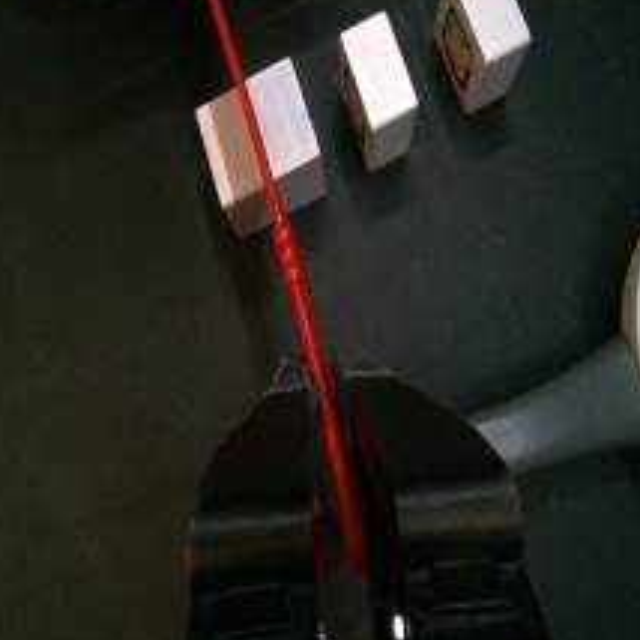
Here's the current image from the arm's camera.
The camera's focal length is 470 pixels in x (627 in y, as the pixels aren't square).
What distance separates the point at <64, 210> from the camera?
Roughly 0.232 meters.

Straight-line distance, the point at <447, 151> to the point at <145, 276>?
Roughly 0.153 meters.

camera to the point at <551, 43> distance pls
Roughly 0.232 meters.

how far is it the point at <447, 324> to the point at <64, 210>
Roughly 0.191 meters.

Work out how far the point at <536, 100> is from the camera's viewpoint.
Roughly 0.227 meters.

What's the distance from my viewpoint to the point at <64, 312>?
Roughly 0.224 meters.

